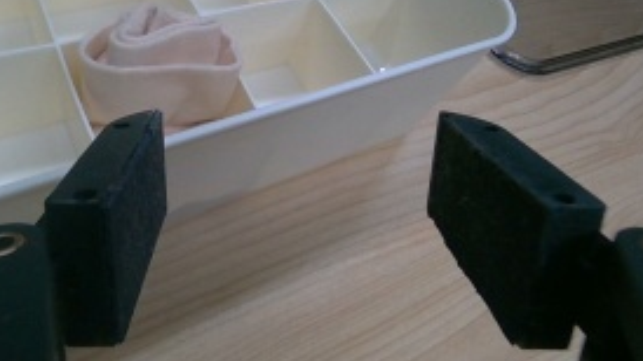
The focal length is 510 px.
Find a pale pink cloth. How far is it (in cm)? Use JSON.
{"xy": [163, 57], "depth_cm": 17.1}
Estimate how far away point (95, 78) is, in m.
0.17
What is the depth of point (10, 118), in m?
0.20
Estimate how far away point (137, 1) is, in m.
0.27
